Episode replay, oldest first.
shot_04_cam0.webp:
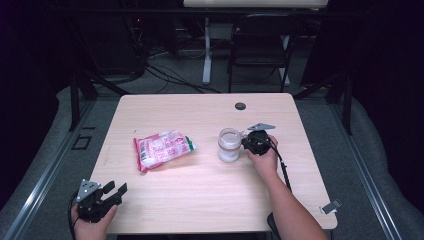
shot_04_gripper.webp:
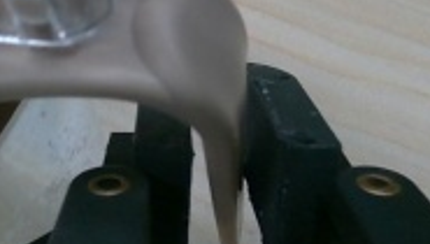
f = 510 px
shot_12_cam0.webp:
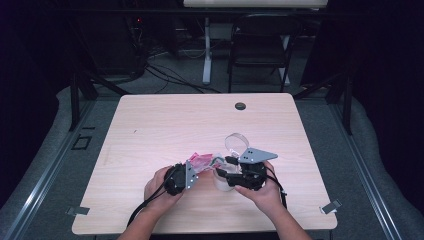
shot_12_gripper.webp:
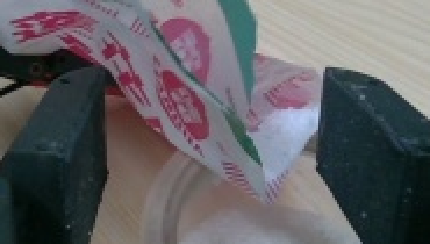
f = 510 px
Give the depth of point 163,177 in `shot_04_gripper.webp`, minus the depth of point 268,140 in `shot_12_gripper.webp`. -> -75 millimeters
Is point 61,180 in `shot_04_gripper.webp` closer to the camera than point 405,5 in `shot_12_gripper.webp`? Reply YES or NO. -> YES
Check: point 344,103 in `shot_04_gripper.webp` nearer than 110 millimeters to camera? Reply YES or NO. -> NO
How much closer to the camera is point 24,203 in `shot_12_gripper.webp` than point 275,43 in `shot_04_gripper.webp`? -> 93 millimeters
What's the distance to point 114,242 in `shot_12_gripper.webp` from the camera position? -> approximately 232 millimeters
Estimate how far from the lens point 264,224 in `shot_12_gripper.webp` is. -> approximately 147 millimeters
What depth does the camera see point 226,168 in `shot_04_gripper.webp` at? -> approximately 89 millimeters
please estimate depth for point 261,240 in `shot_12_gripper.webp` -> approximately 143 millimeters
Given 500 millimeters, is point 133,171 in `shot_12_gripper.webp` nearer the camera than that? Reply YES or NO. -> YES
